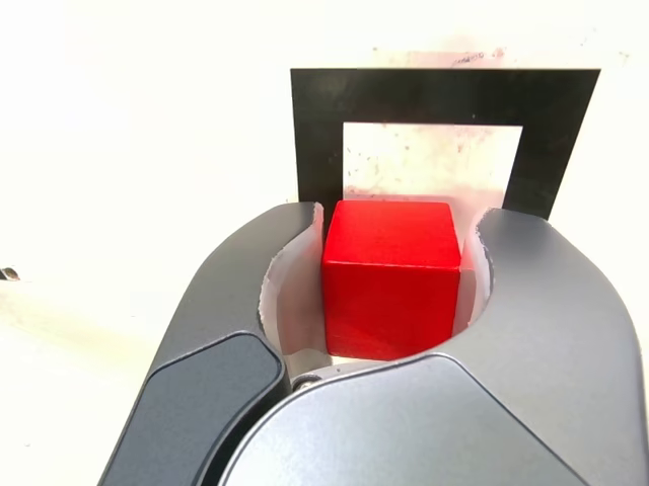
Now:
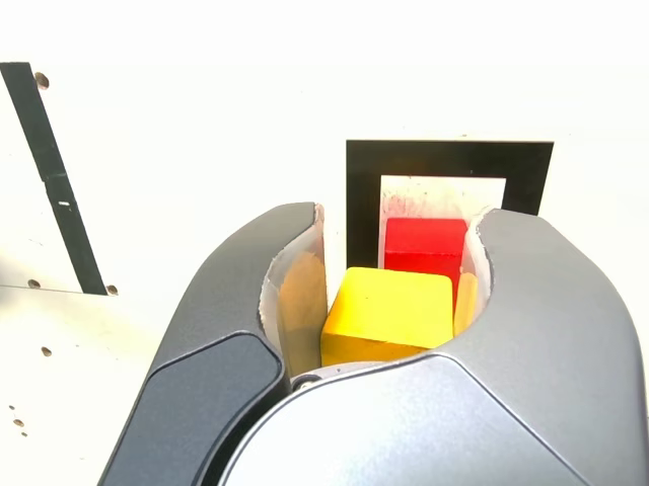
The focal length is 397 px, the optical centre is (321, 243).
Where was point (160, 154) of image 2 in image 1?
[28, 95]
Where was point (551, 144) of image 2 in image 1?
[596, 72]
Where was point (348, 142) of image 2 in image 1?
[294, 72]
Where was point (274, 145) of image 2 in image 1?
[186, 80]
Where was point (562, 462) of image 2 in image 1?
on the gripper
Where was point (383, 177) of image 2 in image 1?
[347, 126]
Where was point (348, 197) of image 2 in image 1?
[299, 155]
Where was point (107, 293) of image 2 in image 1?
[8, 279]
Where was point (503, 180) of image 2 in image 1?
[518, 129]
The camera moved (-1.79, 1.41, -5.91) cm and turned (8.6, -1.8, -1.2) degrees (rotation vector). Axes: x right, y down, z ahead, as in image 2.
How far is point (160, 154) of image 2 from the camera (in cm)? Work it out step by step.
Match in image 1: (28, 95)
Lens distortion: small
Without the rotation = (28, 95) rotated by (-8.6, 1.8, 1.2) degrees = (61, 157)
Parallax in x = 61 - 160 = -99 px
Pixels from centre = 61 - 321 = -260 px
Depth = (focal length * move right - pixels from centre * move ahead) / parallax = (397 * (-1.79) - (-260) * (-5.91)) / (-99) = (-710.63 - 1536.6) / (-99) = -2247.23 / (-99) = 22.7 cm
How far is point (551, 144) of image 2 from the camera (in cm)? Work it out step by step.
Match in image 1: (596, 72)
Lens distortion: small
Without the rotation = (596, 72) rotated by (-8.6, 1.8, 1.2) degrees = (603, 142)
Parallax in x = 603 - 551 = 52 px
Pixels from centre = 603 - 321 = 282 px
Depth = (focal length * move right - pixels from centre * move ahead) / parallax = (397 * (-1.79) - 282 * (-5.91)) / 52 = (-710.63 - (-1666.62)) / 52 = 955.99 / 52 = 18.4 cm
